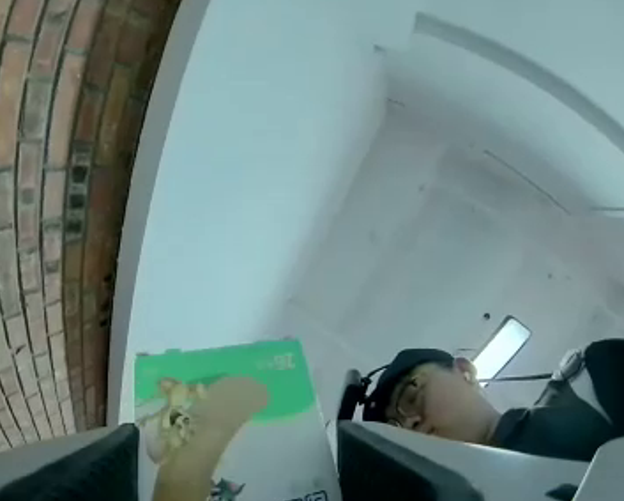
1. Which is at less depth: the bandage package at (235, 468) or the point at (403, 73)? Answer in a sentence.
It looks like the bandage package at (235, 468) is nearer.
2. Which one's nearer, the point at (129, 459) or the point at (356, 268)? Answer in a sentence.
The point at (129, 459) is nearer the lens.
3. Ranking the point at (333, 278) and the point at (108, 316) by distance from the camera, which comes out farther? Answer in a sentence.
It would be the point at (333, 278).
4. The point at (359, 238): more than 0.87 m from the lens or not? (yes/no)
yes
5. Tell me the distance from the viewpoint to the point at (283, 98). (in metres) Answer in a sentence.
It's roughly 0.812 m from the lens.
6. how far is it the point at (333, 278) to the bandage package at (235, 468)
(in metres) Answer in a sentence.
I'd say 2.203 m.
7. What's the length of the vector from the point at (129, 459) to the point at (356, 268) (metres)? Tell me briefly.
About 2.180 m.
